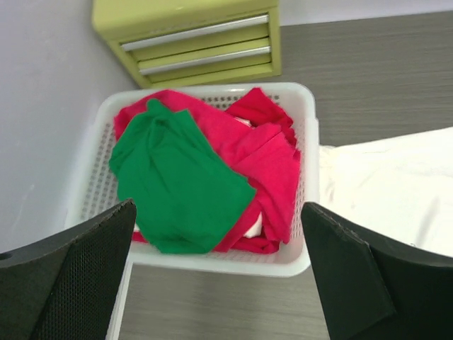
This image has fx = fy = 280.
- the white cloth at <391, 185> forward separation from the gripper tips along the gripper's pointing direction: 6.6 inches
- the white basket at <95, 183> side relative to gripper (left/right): Left
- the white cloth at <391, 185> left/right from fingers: Right: 10.0 inches
